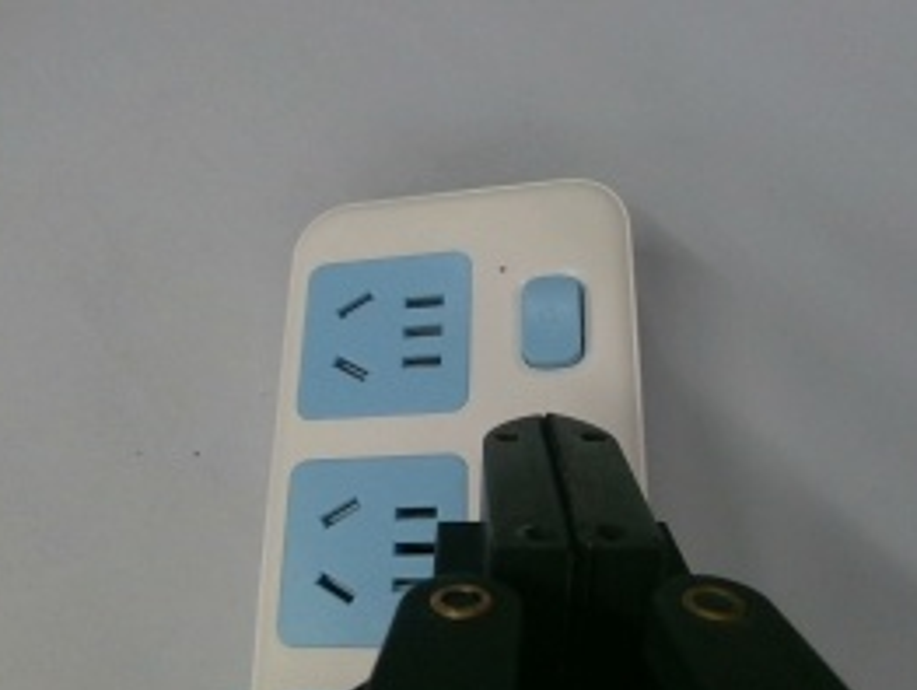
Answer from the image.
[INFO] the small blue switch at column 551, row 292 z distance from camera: 6 inches.
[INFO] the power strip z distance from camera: 6 inches.
